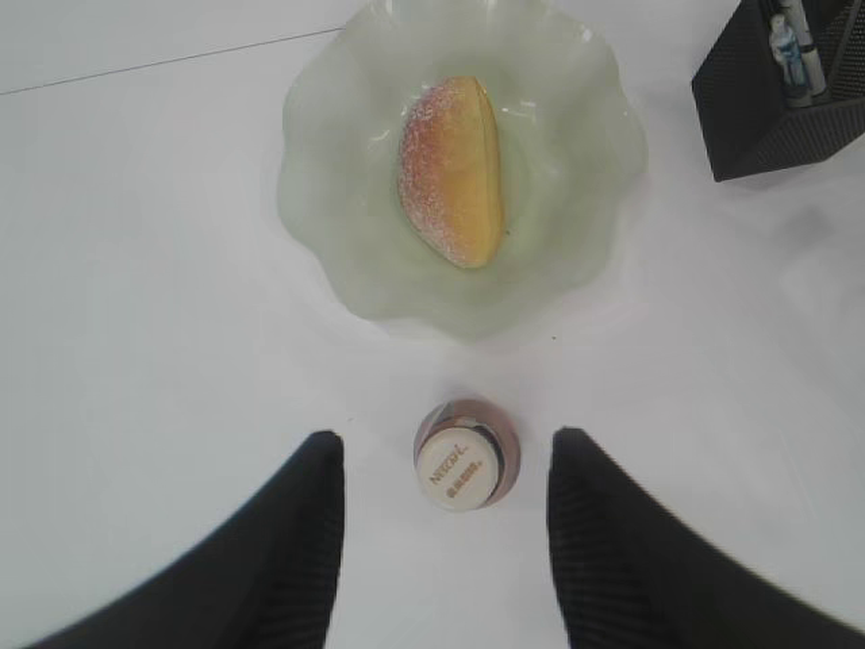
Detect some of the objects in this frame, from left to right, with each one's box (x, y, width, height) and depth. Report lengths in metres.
1. pale green bowl: [278, 0, 368, 337], 0.425 m
2. yellow bread roll: [399, 77, 105, 191], 0.384 m
3. black mesh pen holder: [692, 0, 173, 181], 0.372 m
4. marker pen: [780, 0, 47, 96], 0.337 m

